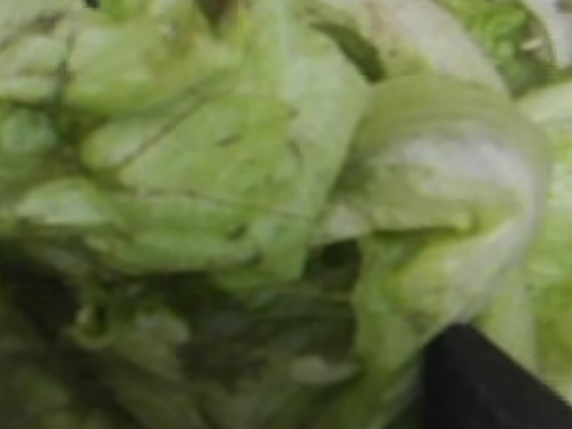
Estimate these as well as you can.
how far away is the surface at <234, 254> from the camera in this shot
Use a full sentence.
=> In camera coordinates, the surface at <234, 254> has a depth of 3.9 inches.
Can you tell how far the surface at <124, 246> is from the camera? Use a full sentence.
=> Along the camera's viewing axis, the surface at <124, 246> is 3.8 inches out.
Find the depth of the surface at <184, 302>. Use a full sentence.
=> The surface at <184, 302> has a depth from the camera of 4.0 inches.
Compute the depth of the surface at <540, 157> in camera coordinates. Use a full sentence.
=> From where the picture was taken, the surface at <540, 157> is about 4.5 inches away.
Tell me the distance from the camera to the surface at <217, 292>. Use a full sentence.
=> As far as I can tell, the surface at <217, 292> is 4.0 inches from the camera.
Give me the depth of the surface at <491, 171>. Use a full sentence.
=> The surface at <491, 171> sits 4.3 inches from the camera.
